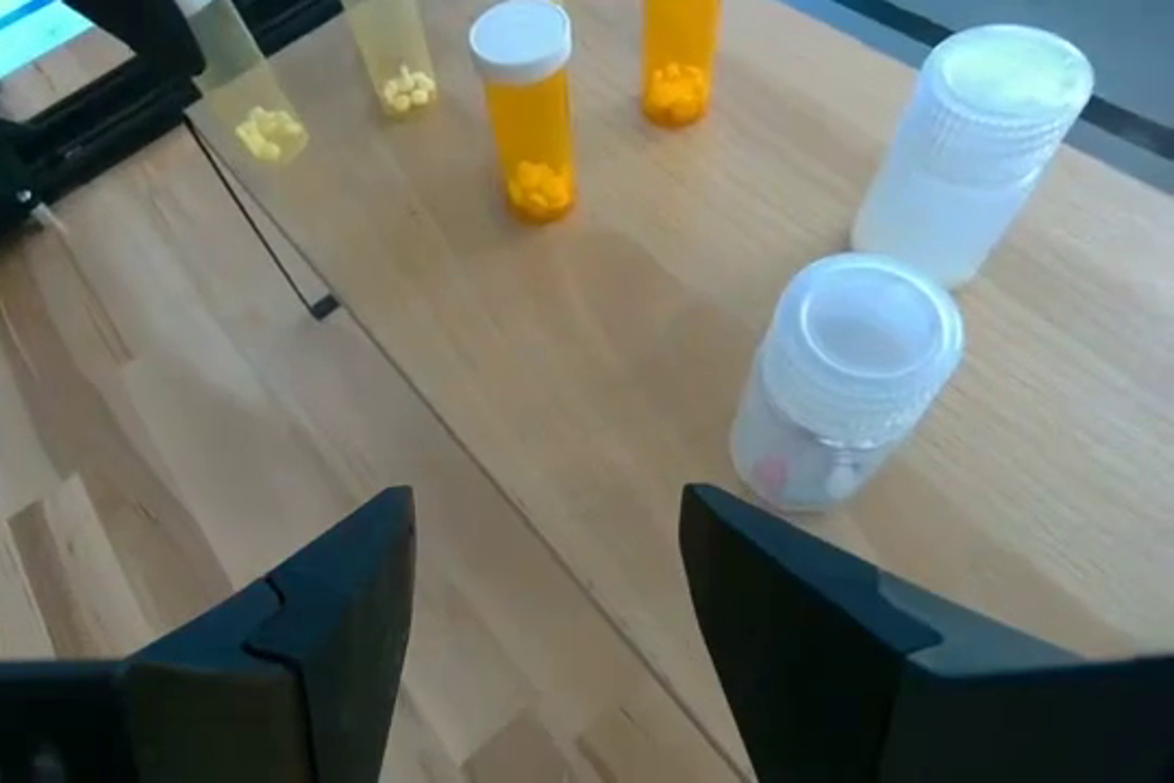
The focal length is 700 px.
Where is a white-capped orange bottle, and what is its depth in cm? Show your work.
Location: (525, 109)
Edges: (489, 112), (571, 111)
Apparent size = √((571 - 489)² + (112 - 111)²) = 82 px
Physical size ≈ 2.3 cm
Depth = focal length · physical size / apparent size = 700 · 2.3 / 82 = 19.6 cm
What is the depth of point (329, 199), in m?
0.250
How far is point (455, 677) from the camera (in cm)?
30.8
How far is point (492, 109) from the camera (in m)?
0.195
